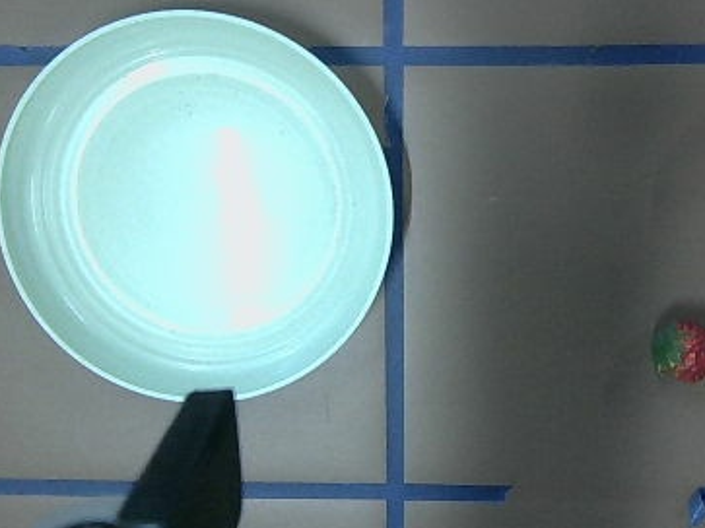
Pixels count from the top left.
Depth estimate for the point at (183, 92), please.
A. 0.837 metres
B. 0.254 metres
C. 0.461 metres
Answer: C
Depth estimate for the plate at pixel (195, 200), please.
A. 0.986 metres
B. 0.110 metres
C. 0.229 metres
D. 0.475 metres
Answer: D
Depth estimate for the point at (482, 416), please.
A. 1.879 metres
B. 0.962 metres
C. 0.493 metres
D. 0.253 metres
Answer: C
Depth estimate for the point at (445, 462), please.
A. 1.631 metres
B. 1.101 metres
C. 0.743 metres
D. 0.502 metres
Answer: D
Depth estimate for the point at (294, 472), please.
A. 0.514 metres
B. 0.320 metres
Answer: A
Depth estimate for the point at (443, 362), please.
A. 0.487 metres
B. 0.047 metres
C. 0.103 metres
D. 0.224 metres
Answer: A
